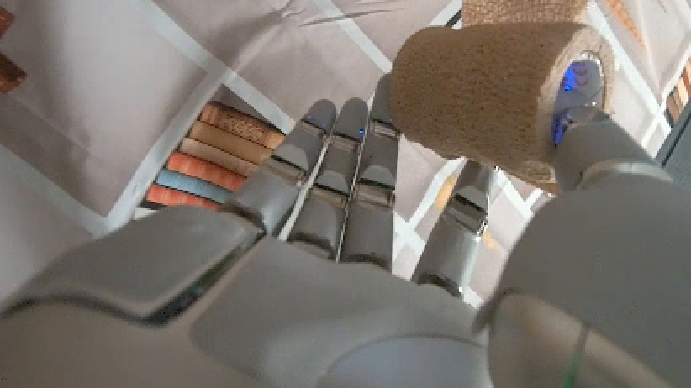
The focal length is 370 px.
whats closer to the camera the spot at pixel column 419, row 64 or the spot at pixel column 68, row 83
The spot at pixel column 419, row 64
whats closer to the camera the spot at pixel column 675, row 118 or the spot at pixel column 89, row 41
The spot at pixel column 89, row 41
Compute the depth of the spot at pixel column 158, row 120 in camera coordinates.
433 mm
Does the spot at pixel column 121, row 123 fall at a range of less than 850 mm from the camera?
Yes
